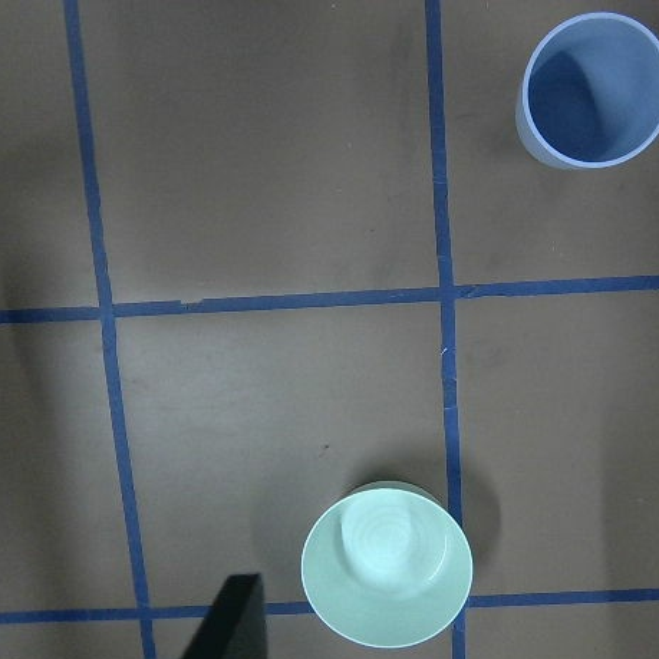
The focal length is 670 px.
tool tip to the cup at 386,556:
361 mm
